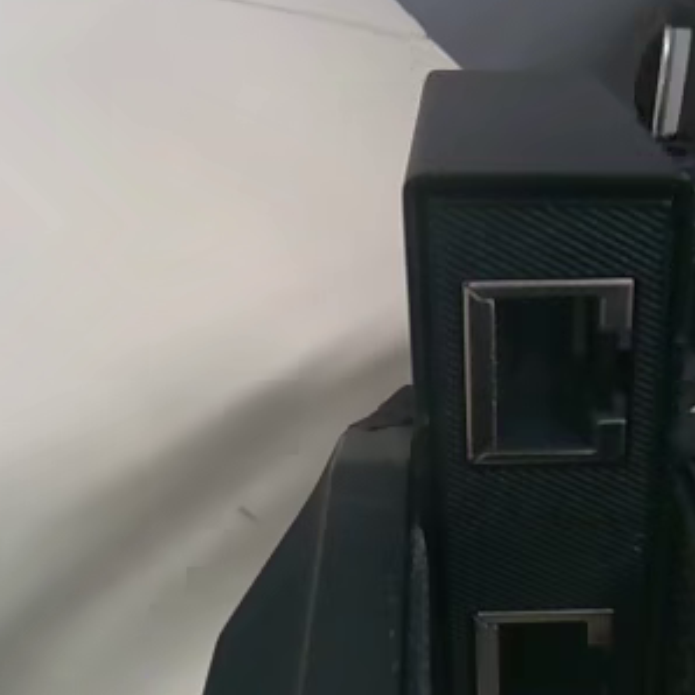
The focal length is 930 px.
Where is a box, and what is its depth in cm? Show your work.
Pixel: (549, 413)
Edge pixels: (420, 434), (668, 434)
Size in the image = 668 - 420 = 248 px
Actual size: about 2.0 cm
Depth = focal length * actual size / size in the image = 930 * 2.0 / 248 = 7.5 cm
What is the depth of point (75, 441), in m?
0.21
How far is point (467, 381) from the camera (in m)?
0.07
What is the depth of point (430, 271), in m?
0.07
